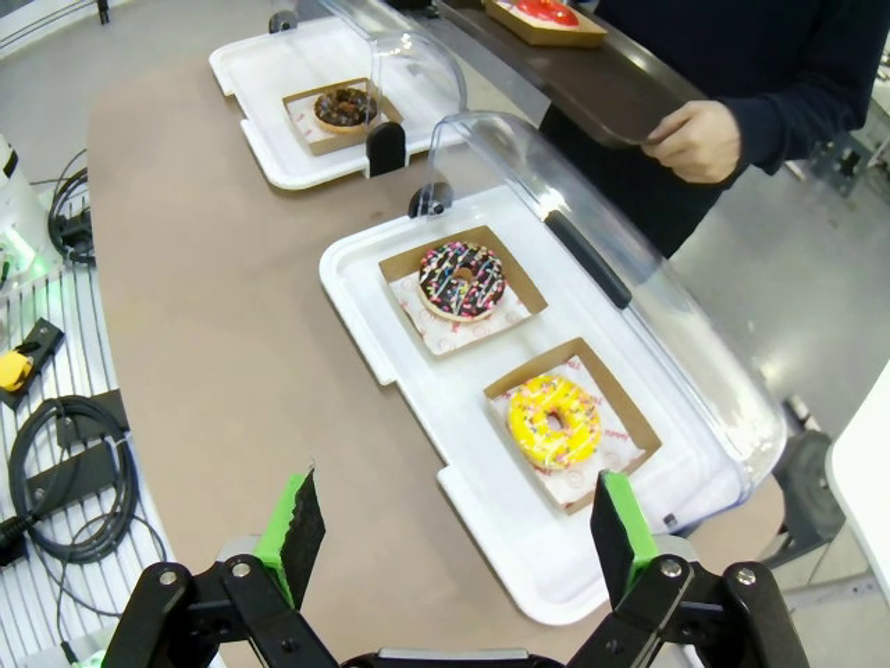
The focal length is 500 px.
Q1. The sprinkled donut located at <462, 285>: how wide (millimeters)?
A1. 91 millimeters.

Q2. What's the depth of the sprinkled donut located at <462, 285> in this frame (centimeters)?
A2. 52.4 centimeters.

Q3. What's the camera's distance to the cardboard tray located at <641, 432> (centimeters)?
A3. 47.9 centimeters.

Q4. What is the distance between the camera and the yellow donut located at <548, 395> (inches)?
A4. 18.4 inches.

